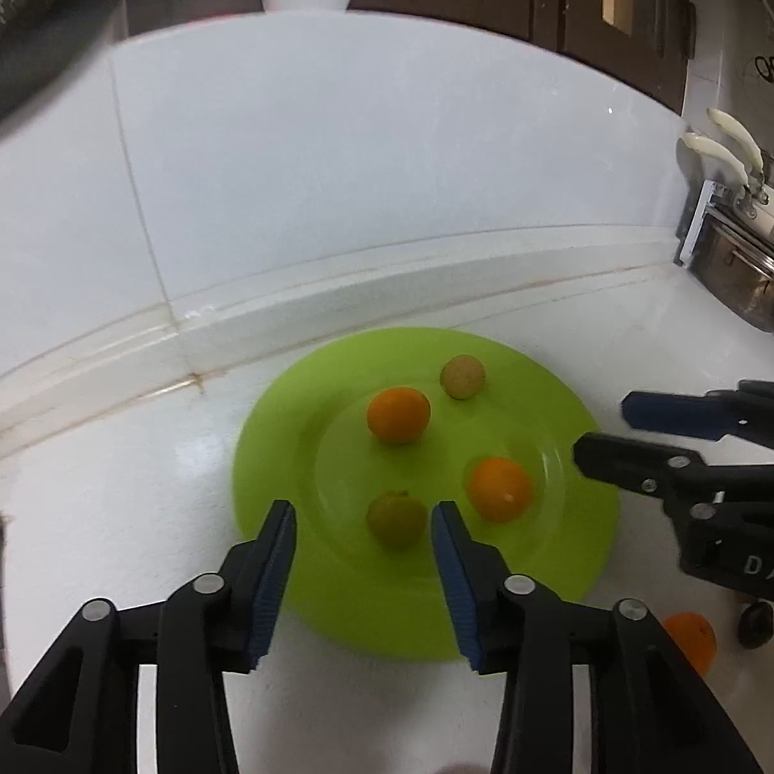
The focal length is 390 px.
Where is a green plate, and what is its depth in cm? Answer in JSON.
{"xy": [305, 449], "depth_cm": 22.2}
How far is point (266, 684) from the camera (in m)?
0.144
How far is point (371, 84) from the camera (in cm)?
18.7
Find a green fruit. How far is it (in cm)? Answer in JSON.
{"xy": [398, 518], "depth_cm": 17.6}
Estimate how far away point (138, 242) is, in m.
0.202
